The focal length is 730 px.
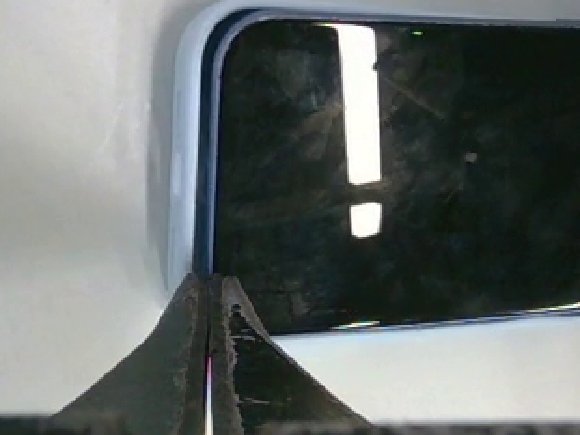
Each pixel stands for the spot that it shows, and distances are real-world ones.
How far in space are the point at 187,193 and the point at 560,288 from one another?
0.308 feet

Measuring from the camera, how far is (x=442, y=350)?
0.652ft

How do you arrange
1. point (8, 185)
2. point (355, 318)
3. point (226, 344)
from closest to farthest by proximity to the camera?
point (226, 344), point (8, 185), point (355, 318)

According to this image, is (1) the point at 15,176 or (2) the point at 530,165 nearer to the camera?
(1) the point at 15,176

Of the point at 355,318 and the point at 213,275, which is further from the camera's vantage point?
the point at 355,318

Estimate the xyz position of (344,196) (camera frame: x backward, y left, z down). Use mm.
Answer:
(-158, -11, -4)

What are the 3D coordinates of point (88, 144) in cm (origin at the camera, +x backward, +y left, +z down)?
(-14.8, 4.2, -1.5)

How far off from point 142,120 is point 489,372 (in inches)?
4.74

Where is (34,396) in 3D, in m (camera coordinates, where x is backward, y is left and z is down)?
(-0.154, 0.056, 0.039)

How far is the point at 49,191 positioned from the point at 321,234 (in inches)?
2.29

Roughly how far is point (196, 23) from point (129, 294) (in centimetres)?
6.0

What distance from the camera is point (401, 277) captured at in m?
0.167

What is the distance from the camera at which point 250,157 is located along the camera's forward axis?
15.0cm

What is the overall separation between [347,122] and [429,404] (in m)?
0.088

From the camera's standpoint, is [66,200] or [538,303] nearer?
[66,200]

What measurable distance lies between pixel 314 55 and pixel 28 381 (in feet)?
0.301

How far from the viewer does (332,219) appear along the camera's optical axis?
15.8 centimetres

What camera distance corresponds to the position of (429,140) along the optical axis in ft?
0.531

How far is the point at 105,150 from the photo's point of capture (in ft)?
0.492

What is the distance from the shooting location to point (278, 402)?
0.086 metres

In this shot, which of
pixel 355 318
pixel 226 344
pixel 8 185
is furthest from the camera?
pixel 355 318

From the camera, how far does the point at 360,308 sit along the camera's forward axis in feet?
0.542

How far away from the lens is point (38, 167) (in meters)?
0.145
